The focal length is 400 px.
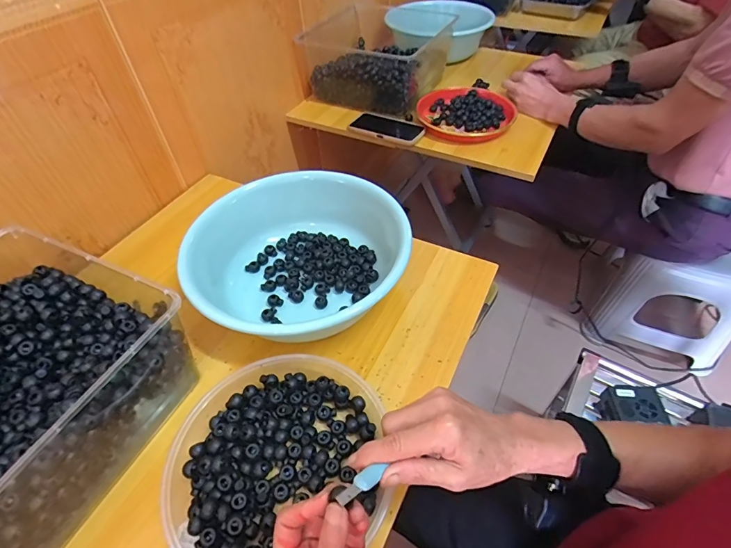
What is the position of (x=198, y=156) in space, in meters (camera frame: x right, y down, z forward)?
(-0.327, -0.231, 0.781)

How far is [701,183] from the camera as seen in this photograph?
0.731 metres

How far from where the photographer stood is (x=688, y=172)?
72.5 cm

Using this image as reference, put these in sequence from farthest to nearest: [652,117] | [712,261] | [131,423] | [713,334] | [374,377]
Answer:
[713,334] > [712,261] > [652,117] > [374,377] > [131,423]

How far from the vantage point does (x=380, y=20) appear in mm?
1027

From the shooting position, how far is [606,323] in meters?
1.025

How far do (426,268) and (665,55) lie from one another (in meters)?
0.761

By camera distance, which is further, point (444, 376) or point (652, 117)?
point (652, 117)

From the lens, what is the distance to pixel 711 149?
2.234 ft

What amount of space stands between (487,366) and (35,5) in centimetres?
106.3

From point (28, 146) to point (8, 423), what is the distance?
36.0cm

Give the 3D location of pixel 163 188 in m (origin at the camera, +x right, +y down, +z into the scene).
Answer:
(-0.374, -0.158, 0.737)

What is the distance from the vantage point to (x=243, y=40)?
30.28 inches

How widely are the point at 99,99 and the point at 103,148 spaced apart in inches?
2.79

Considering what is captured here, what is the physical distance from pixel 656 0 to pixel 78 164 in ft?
4.774

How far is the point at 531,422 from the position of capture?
1.100 feet

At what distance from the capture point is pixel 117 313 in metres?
0.470

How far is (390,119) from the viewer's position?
2.947 feet

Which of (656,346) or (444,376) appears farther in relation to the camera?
(656,346)

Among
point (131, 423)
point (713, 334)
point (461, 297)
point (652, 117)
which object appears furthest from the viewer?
point (713, 334)

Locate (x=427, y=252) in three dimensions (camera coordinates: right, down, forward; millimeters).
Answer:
(99, -35, 634)

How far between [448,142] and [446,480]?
2.257 feet

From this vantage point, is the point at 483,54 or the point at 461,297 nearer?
the point at 461,297
